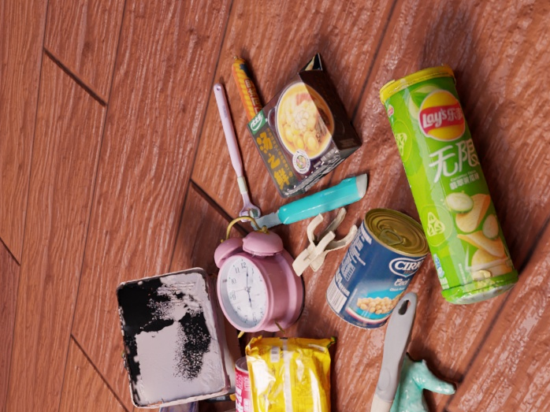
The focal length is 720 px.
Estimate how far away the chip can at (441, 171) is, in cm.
68.3
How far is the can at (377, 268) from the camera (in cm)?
76.7
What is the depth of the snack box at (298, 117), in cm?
84.1
